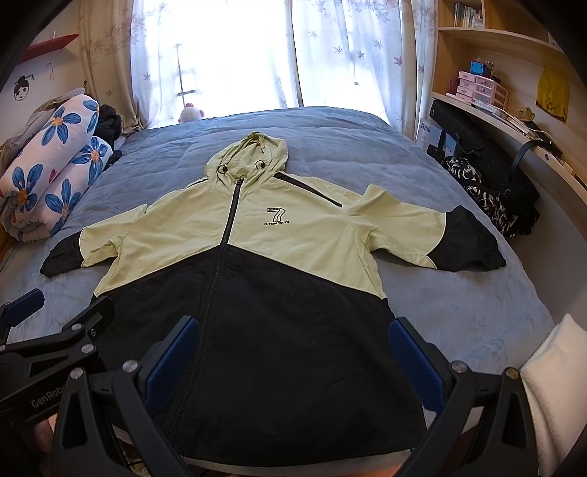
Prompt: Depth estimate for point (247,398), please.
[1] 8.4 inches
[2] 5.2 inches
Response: 1

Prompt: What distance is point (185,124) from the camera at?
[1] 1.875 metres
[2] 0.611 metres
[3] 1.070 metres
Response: 3

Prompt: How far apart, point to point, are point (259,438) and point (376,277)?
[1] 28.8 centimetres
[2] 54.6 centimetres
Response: 1

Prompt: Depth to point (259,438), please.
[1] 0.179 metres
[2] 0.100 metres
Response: 1

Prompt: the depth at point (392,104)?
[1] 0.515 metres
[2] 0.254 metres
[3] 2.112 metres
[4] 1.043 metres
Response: 4

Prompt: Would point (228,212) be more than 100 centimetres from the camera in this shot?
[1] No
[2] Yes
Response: 1

